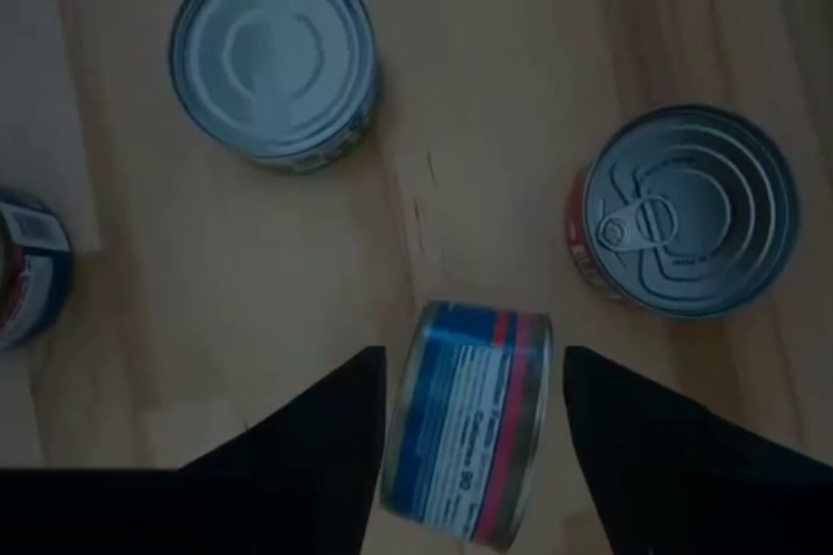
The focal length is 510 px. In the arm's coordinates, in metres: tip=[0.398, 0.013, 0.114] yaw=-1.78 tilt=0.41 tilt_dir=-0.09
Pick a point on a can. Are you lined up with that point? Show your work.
Can: at (682, 210)
Where the gripper would land: (467, 335)
Error right in the picture ≈ 0.085 m
Error up in the picture ≈ 0.052 m
Picture right, in the arm's axes = (cos(yaw), sin(yaw)) = (cos(-1.78), sin(-1.78)) = (-0.208, -0.978)
Picture up, in the arm's axes = (-sin(yaw), cos(yaw)) = (0.978, -0.208)
Move = error right × picture right + error up × picture up = 0.085 × (-0.208, -0.978) + 0.052 × (0.978, -0.208) = (0.033, -0.094) m
Goal = tip + move = (0.398, 0.013) + (0.033, -0.094) = (0.431, -0.081) m
Distance to move = √(0.033² + (-0.094)²) = 0.100 m
Lined up (within 0.02 m)? 0.100 ≥ 0.02, so no
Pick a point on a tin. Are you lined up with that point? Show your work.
Tin: at (275, 71)
Where the gripper would land: (467, 335)
Error right in the picture ≈ -0.077 m
Error up in the picture ≈ 0.108 m
Picture right, in the arm's axes = (cos(yaw), sin(yaw)) = (cos(-1.78), sin(-1.78)) = (-0.208, -0.978)
Picture up, in the arm's axes = (-sin(yaw), cos(yaw)) = (0.978, -0.208)
Move = error right × picture right + error up × picture up = -0.077 × (-0.208, -0.978) + 0.108 × (0.978, -0.208) = (0.122, 0.053) m
Goal = tip + move = (0.398, 0.013) + (0.122, 0.053) = (0.520, 0.066) m
Distance to move = √(0.122² + 0.053²) = 0.133 m
Lined up (within 0.02 m)? 0.133 ≥ 0.02, so no
